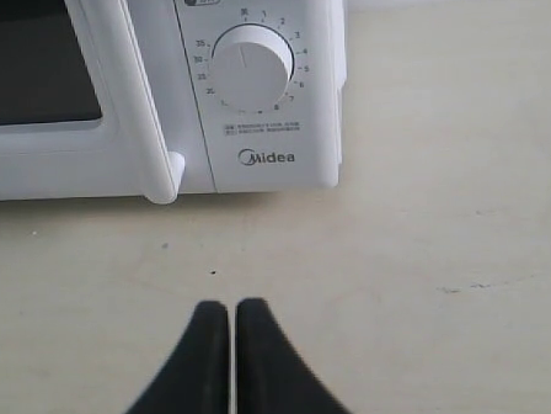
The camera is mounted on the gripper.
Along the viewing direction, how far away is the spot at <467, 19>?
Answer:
599 millimeters.
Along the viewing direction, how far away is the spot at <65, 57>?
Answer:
348 millimeters.
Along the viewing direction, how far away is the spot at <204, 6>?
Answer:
320 millimeters.
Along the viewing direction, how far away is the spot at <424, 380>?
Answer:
297 millimeters.
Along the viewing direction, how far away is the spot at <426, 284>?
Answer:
343 millimeters.
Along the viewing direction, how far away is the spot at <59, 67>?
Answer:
354 millimeters.
